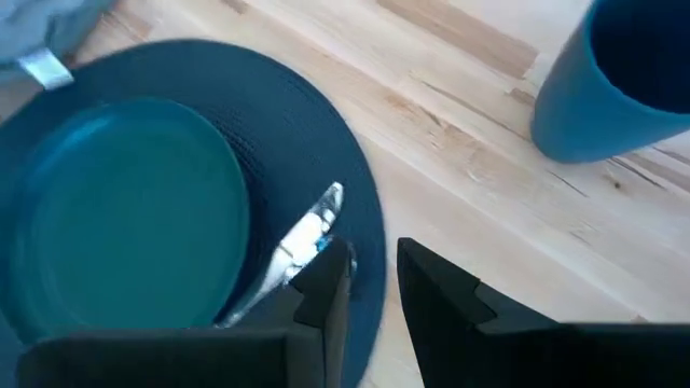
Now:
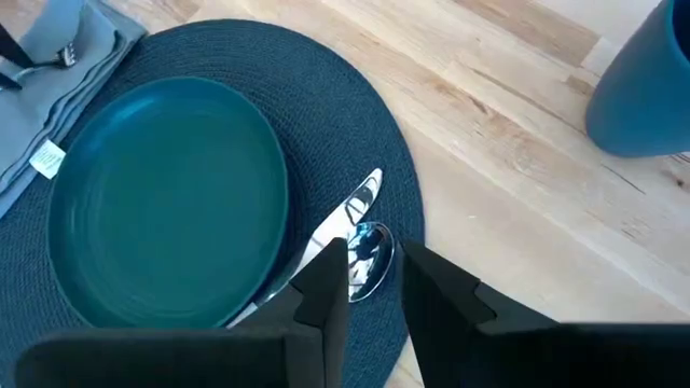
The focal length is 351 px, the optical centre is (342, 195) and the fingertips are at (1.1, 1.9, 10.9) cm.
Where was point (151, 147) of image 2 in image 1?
[107, 169]
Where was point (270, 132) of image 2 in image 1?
[228, 150]
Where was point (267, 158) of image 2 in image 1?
[227, 177]
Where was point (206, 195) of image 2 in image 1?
[165, 215]
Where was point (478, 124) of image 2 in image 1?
[433, 136]
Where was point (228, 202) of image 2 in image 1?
[188, 221]
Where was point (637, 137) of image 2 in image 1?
[575, 144]
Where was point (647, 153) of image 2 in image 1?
[587, 159]
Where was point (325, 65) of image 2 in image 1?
[286, 85]
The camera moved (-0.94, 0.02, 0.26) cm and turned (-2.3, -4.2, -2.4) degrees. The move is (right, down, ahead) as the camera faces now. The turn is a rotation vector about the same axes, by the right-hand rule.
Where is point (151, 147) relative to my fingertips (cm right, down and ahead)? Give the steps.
Match in image 1: (107, 169)
Lens distortion: small
Without the rotation = (107, 169) rotated by (2.3, 4.2, 2.4) degrees = (143, 147)
Shift in x = 143 − 151 = -8 px, too small to triangulate
Depth by eye ≈ 29.9 cm
Right of the camera ≈ -16.4 cm
Down from the camera ≈ -4.2 cm
Offset = (right, down, depth) − fingertips = (-16.4, -4.2, 29.9) − (1.1, 1.9, 10.9) = (-17.5, -6.1, 19.0) cm
Would closing now pinch that exact spot? no
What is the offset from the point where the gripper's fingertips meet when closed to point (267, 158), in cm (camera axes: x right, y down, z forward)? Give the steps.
Match in image 1: (227, 177)
Lens distortion: small, but the shift is too small to rely on once the turn is undone
Depth by eye ≈ 26.9 cm
Right of the camera = (x − centre x) × depth ÷ focal length = (267 − 342) × 26.9 ÷ 351 = -5.7 cm
Down from the camera = (y − centre y) × depth ÷ focal length = (158 − 195) × 26.9 ÷ 351 = -2.8 cm
Offset = (right, down, depth) − fingertips = (-5.7, -2.8, 26.9) − (1.1, 1.9, 10.9) = (-6.8, -4.7, 16.0) cm
Would closing now pinch that exact spot? no
